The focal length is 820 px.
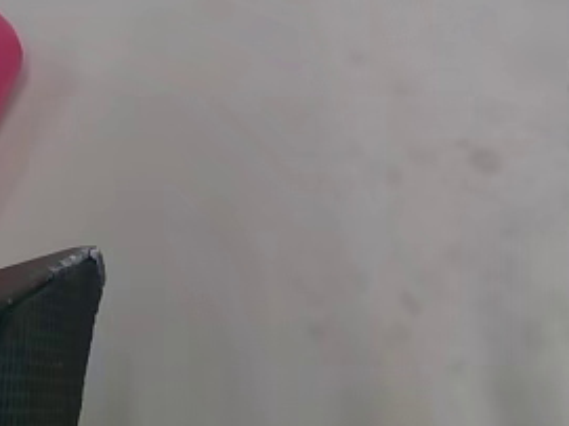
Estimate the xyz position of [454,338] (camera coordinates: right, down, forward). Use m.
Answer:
(0.034, 0.024, 0.161)

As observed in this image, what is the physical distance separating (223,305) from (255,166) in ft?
0.115

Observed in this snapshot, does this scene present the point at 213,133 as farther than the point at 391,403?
Yes

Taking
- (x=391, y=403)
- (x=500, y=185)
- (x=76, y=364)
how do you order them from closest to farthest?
(x=76, y=364), (x=391, y=403), (x=500, y=185)

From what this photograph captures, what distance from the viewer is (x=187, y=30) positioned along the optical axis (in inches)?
8.17

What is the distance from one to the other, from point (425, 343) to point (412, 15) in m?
0.093

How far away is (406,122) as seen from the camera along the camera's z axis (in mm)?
192

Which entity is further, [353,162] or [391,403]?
[353,162]

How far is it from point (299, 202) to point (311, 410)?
0.047 metres

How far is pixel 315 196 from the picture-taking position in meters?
0.180

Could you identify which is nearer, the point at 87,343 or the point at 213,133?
the point at 87,343

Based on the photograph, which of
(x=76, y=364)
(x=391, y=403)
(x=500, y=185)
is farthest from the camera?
(x=500, y=185)

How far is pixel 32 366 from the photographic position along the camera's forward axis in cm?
7.9

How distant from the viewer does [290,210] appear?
0.177 meters

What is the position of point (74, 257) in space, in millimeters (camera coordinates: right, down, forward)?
(-24, 5, 96)

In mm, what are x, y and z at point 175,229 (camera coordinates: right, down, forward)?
(-22, 3, 174)

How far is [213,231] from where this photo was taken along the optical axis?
0.569 ft

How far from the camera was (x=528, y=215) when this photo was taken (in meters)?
0.178

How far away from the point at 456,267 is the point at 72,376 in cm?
9.8

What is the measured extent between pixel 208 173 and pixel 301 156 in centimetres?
2.1

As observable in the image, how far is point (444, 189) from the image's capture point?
182 mm

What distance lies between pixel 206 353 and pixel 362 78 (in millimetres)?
80

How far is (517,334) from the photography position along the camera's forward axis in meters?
0.162
